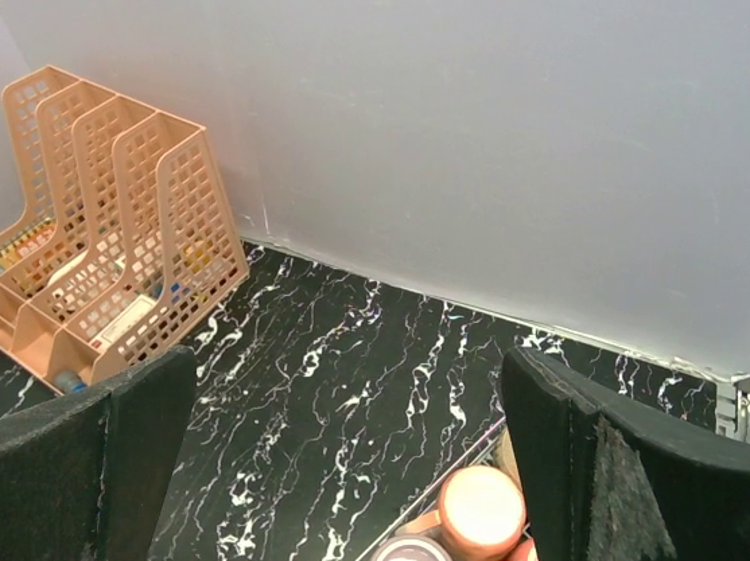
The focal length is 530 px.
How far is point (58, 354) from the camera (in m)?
0.71
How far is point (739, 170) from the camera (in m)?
0.54
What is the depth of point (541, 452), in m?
0.12
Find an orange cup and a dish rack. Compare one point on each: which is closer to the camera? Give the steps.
Orange cup: pixel (477, 519), depth ≈ 48.8 cm
Dish rack: pixel (117, 172), depth ≈ 67.1 cm
Depths: 48.8 < 67.1
Closer: orange cup
